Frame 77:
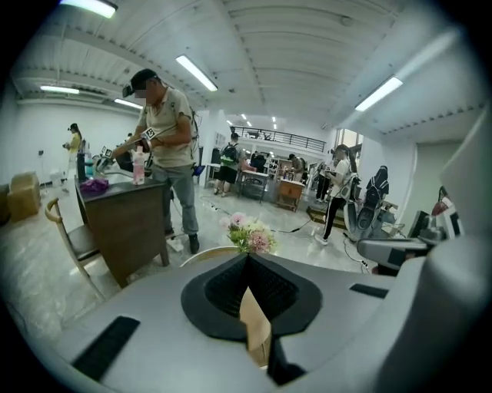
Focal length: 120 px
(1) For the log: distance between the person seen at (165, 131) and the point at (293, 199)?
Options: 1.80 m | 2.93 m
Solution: 2.93 m
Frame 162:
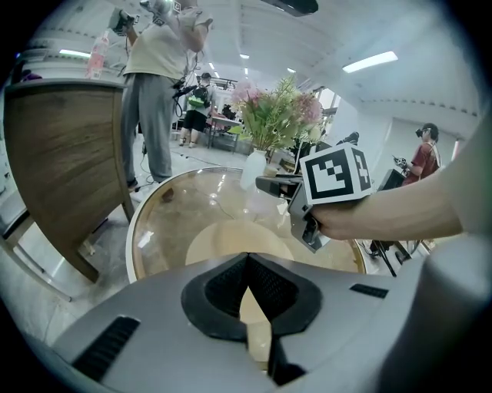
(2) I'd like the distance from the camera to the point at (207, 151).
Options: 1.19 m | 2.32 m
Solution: 2.32 m
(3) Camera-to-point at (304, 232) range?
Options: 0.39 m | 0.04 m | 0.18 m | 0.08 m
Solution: 0.18 m
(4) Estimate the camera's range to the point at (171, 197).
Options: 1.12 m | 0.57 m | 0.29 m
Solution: 0.29 m
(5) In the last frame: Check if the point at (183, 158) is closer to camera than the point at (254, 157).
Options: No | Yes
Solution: No
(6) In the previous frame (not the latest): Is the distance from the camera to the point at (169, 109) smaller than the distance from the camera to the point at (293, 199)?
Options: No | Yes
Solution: Yes
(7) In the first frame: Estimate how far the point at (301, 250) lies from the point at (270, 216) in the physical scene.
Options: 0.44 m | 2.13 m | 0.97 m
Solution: 0.97 m
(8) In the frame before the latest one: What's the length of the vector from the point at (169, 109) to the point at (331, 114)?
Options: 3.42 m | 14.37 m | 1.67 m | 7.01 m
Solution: 3.42 m
